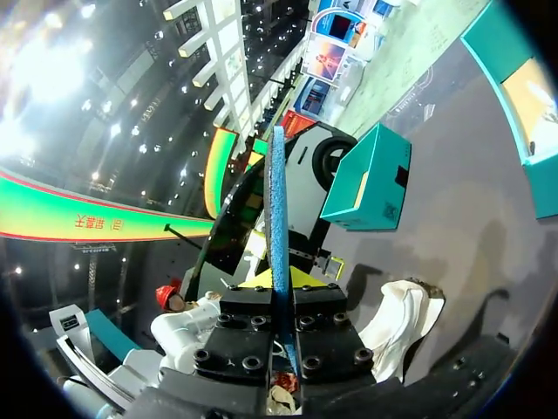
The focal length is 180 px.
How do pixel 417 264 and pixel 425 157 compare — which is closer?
pixel 417 264

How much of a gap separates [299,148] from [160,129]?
4860mm

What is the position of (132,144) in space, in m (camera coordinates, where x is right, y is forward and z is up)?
(-4.534, 3.993, 1.704)

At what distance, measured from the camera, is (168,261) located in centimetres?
596.3

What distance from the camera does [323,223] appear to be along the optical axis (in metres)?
2.86

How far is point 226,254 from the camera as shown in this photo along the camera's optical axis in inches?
108.55

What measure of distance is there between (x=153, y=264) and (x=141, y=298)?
5.846 feet

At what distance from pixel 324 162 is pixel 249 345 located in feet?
9.93

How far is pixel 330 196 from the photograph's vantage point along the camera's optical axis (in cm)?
81.1

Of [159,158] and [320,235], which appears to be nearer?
[320,235]

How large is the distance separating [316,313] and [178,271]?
7620mm

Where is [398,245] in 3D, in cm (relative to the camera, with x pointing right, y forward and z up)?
(29.9, 40.0, -11.5)

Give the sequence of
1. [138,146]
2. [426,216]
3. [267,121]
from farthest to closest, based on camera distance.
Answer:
[267,121] > [138,146] > [426,216]

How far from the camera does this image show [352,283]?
1.763 ft

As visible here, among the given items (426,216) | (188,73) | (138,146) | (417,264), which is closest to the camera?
(417,264)

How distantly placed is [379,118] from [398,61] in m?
1.55

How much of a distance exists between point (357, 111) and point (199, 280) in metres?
5.26

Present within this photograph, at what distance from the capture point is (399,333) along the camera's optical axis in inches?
7.05

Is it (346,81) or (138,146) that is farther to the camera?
(346,81)

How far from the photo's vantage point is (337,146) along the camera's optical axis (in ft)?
9.84

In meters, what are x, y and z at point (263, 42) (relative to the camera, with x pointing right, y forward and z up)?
(-0.829, 5.764, 6.841)

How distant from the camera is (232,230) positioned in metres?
2.83

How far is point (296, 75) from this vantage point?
22.642 ft
